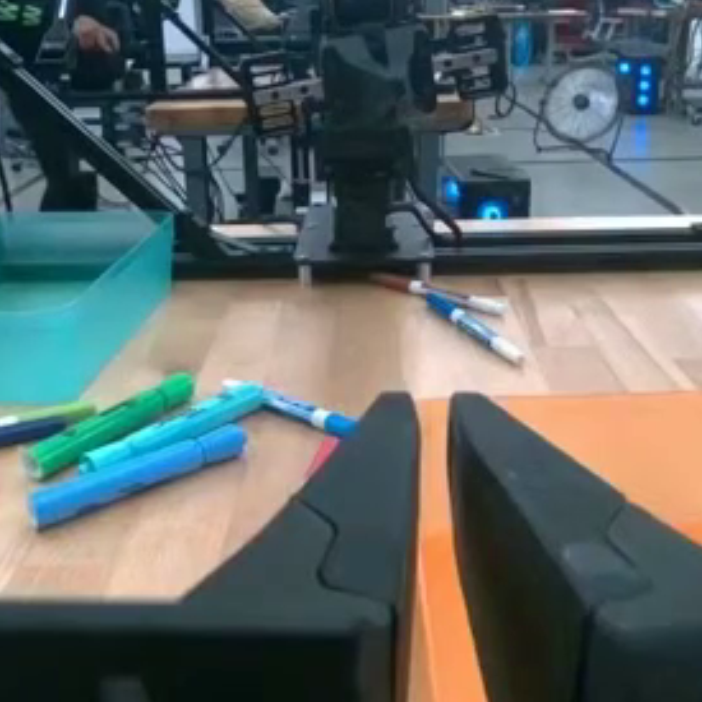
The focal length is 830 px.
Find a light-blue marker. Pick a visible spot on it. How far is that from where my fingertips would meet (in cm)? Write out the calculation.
Where the fingertips would meet: pixel (429, 449), depth ~ 10.9 cm
Light-blue marker: pixel (70, 499), depth ~ 40.4 cm
Ahead = object depth - fingertip depth = 40.4 - 10.9 = 29.5 cm
Right of the fingertips ~ -14.6 cm
Down from the fingertips ~ 7.4 cm
Straight-line distance = sqrt(ahead**2 + right**2 + down**2) = sqrt(29.5**2 + (-14.6)**2 + 7.4**2) = 33.7 cm
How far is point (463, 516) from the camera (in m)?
0.094
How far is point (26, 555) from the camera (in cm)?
37.5
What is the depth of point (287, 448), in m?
0.453
